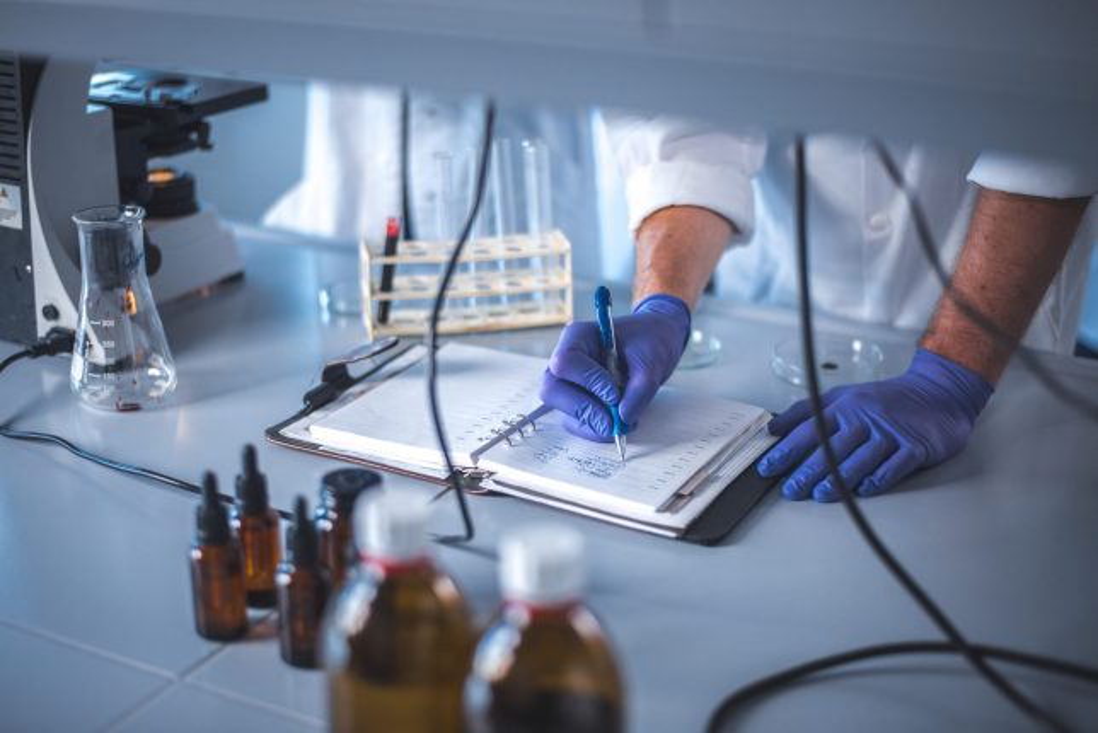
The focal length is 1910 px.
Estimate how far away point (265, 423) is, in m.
1.58
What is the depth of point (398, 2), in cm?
113.9
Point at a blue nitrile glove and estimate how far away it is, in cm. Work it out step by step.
Location: (878, 430)
Opposite edges: (761, 474), (991, 386)
Size in pixels = √((991 - 761)² + (474 - 386)²) = 246 px
Real size ≈ 19.5 cm
Distance = focal length × real size / size in pixels = 1910 × 19.5 / 246 = 151.4 cm
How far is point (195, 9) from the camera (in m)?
1.15
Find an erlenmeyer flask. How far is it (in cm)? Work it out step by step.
Location: (118, 316)
Opposite edges: (106, 207), (127, 409)
Size in pixels = √((127 - 106)² + (409 - 207)²) = 203 px
Real size ≈ 17.1 cm
Distance = focal length × real size / size in pixels = 1910 × 17.1 / 203 = 160.9 cm
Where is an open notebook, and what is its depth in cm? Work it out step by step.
Location: (541, 442)
Opposite edges: (299, 428), (756, 476)
Size in pixels = √((756 - 299)² + (476 - 428)²) = 460 px
Real size ≈ 36.2 cm
Distance = focal length × real size / size in pixels = 1910 × 36.2 / 460 = 150.3 cm
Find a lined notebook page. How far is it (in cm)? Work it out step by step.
Location: (647, 464)
Opposite edges: (483, 467), (762, 423)
Size in pixels = √((762 - 483)² + (467 - 423)²) = 282 px
Real size ≈ 21.9 cm
Distance = focal length × real size / size in pixels = 1910 × 21.9 / 282 = 148.3 cm
